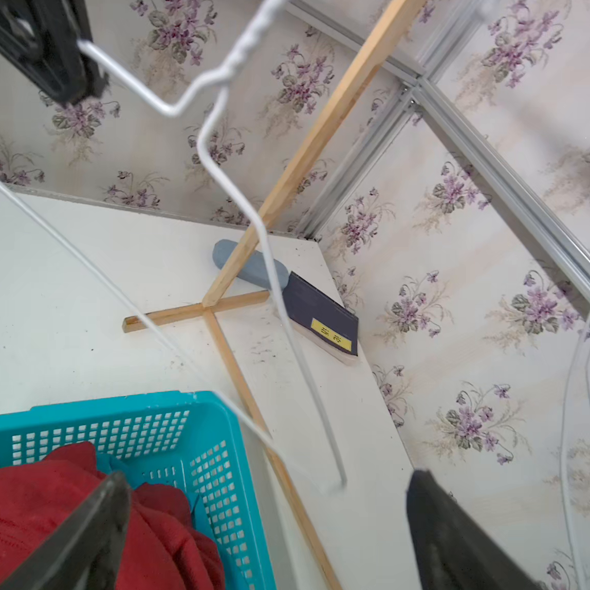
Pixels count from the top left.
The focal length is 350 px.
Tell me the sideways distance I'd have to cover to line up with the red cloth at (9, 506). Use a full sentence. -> The off-center distance of the red cloth from the gripper centerline is 16.7 centimetres left.
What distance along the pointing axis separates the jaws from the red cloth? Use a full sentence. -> Projected onto the approach axis, the distance from the fingertips to the red cloth comes to 7.9 centimetres.
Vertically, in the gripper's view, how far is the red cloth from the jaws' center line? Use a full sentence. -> In the gripper frame, the vertical correction needed to align with the red cloth is 12.8 centimetres down.
